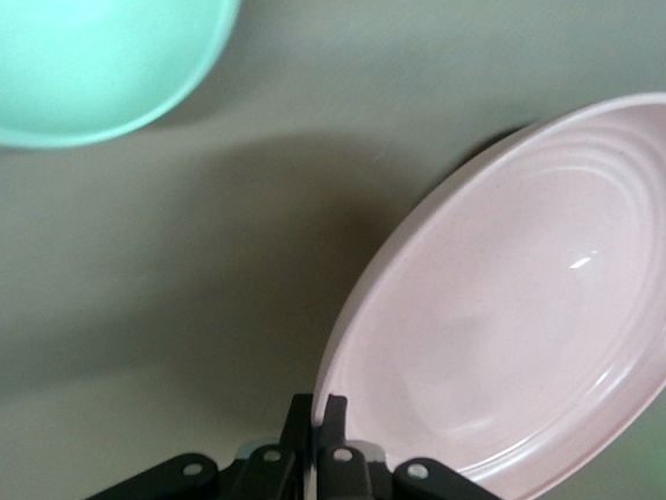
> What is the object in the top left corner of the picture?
A mint green bowl
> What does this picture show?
A black robotic gripper holds the rim of a tilted pale pink plate above a plain grayish surface, with part of a mint green bowl in the upper left.
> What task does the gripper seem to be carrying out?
Picking up or moving a plate
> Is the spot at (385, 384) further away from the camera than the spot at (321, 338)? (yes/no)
no
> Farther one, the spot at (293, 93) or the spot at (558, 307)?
the spot at (293, 93)
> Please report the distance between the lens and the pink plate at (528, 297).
181 millimetres
